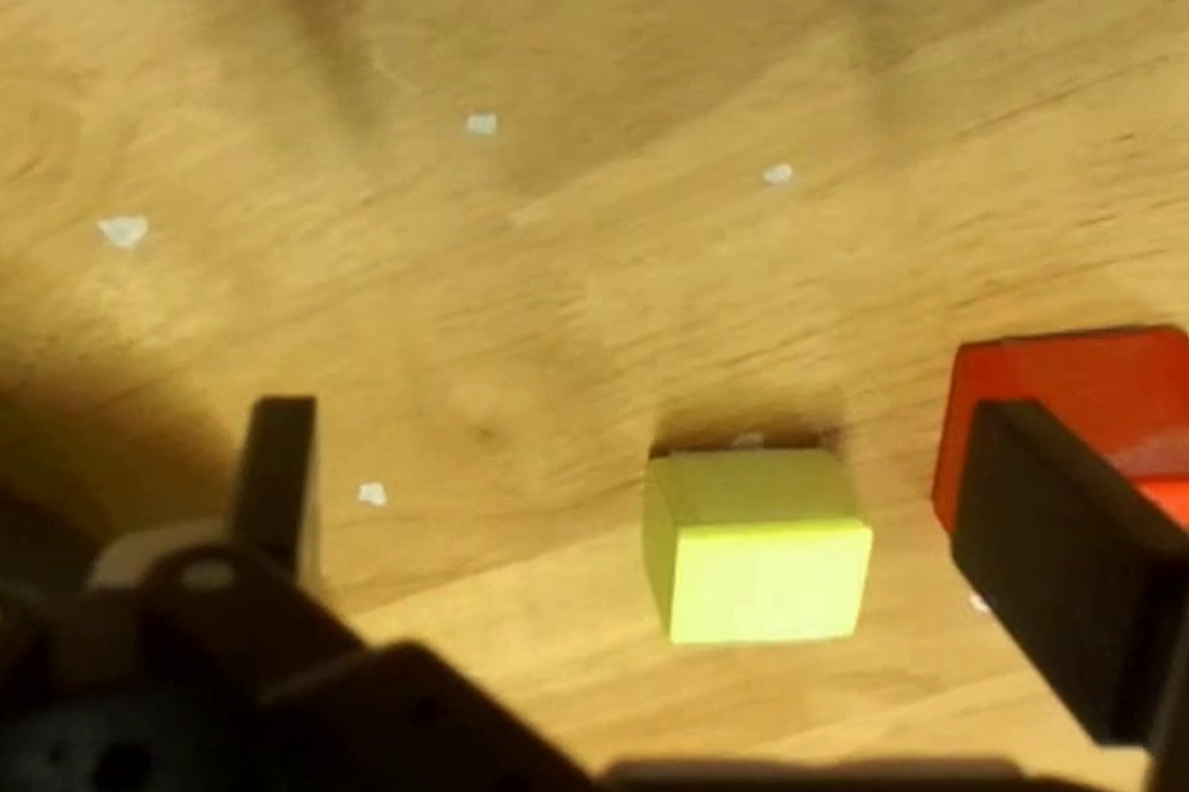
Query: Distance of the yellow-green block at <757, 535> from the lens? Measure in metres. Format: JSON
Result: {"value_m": 0.240}
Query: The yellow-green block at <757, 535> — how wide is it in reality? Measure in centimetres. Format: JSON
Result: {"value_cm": 4.0}
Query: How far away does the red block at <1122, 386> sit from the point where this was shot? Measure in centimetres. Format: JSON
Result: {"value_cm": 24.1}
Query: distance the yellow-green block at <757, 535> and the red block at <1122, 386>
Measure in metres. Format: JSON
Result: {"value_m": 0.070}
